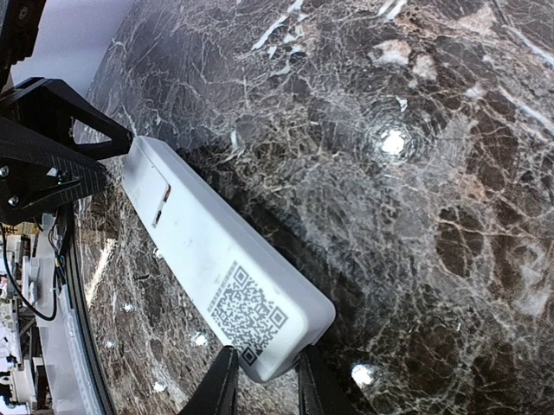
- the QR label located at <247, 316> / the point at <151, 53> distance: 27 centimetres
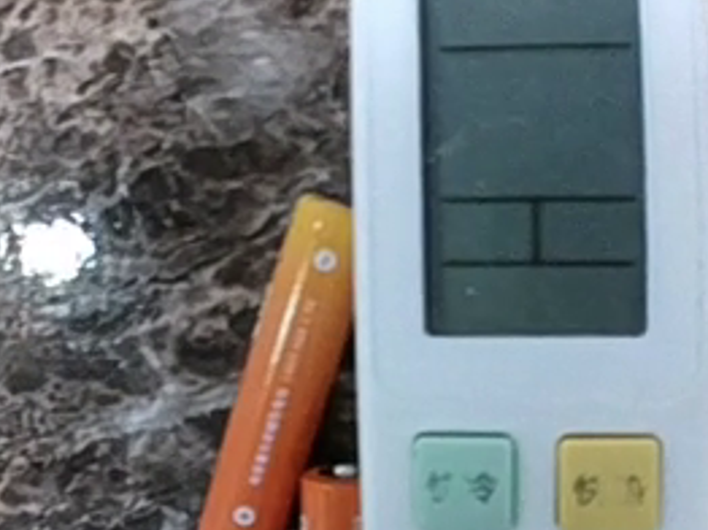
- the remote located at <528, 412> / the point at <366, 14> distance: 4 centimetres
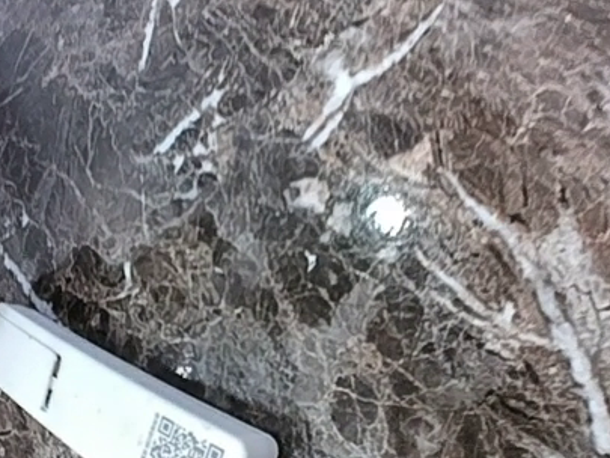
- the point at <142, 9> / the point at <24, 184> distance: 12 centimetres
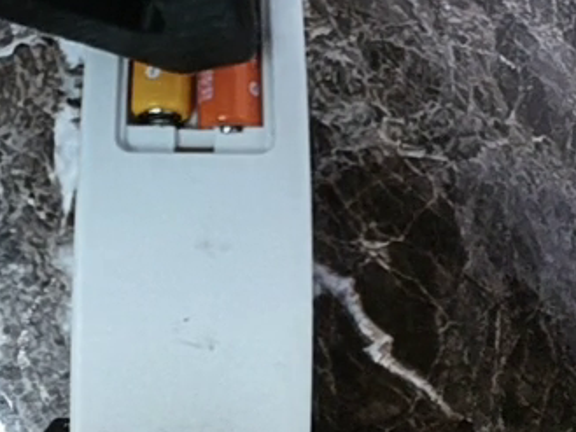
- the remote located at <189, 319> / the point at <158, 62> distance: 4 centimetres
